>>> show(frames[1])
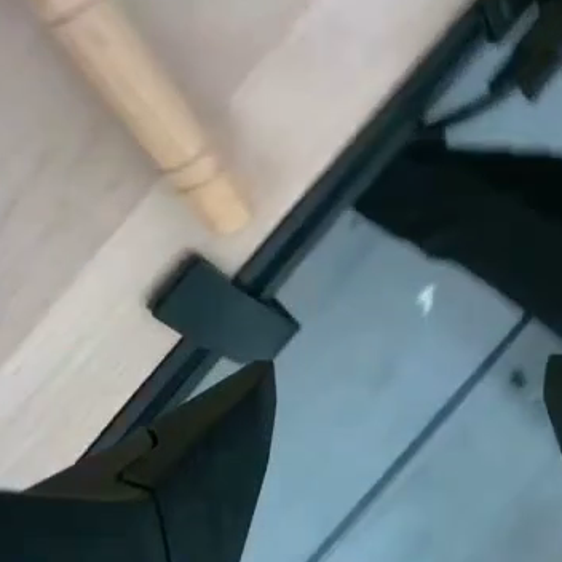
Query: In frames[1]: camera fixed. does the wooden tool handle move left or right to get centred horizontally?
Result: right
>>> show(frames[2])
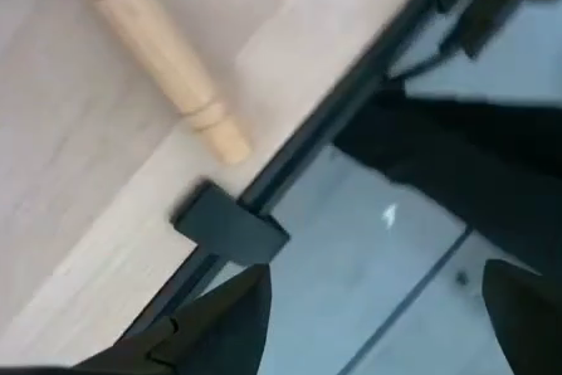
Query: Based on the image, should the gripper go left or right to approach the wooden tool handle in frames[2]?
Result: left
